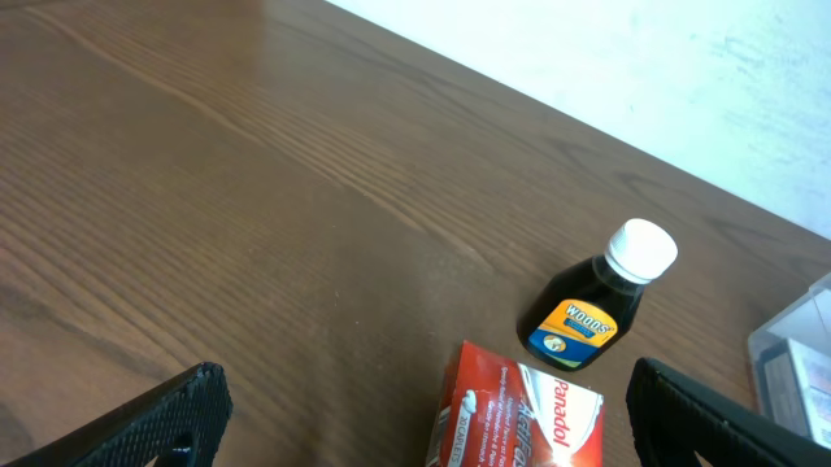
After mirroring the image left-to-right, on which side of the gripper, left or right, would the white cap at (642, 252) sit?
left
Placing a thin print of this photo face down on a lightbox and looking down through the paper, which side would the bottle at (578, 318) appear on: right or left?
left
